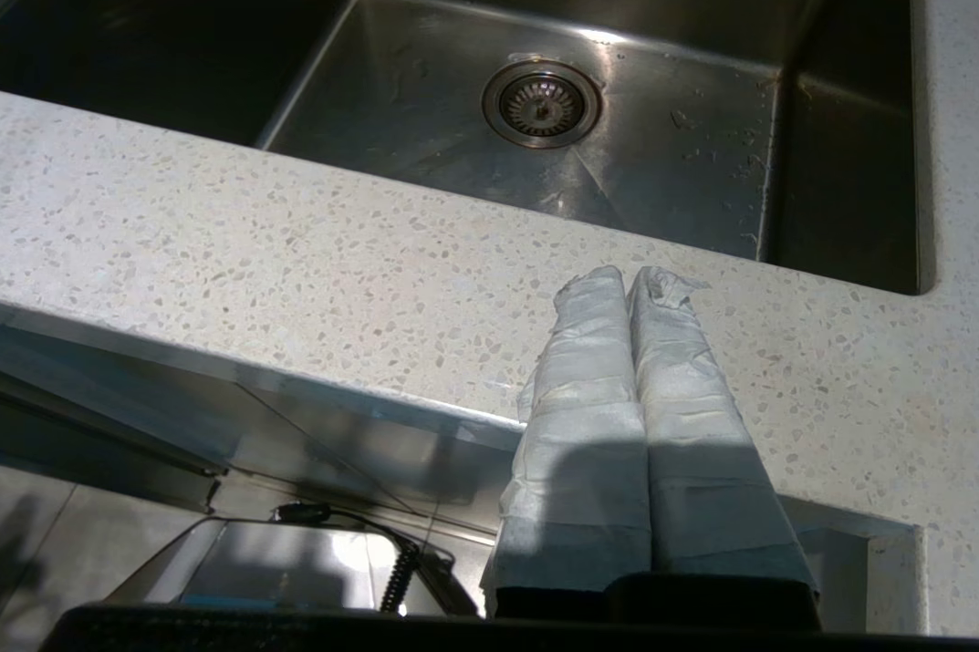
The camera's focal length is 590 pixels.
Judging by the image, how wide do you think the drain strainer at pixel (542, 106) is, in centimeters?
12.2

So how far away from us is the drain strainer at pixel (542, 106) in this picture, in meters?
0.618

